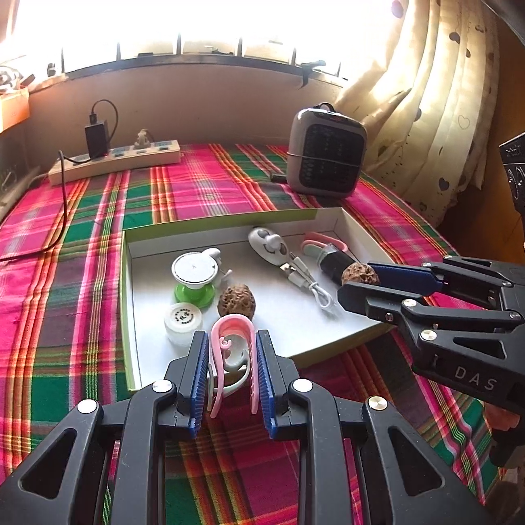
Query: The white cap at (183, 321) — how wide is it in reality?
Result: 26 millimeters or so.
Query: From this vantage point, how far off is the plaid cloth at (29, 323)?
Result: About 167 millimeters.
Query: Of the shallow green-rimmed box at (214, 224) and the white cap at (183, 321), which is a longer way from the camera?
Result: the shallow green-rimmed box
